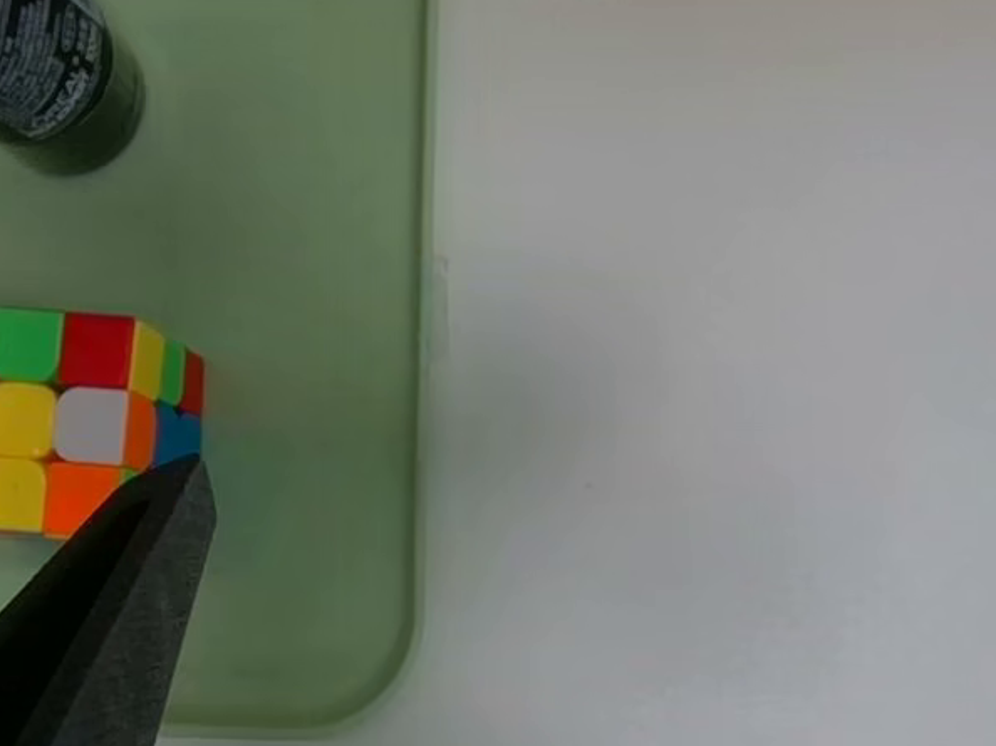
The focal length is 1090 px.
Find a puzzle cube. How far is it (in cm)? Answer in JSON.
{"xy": [56, 396], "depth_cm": 26.7}
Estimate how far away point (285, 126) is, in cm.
32.6
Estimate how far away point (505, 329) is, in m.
0.322
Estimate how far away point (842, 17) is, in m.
0.325
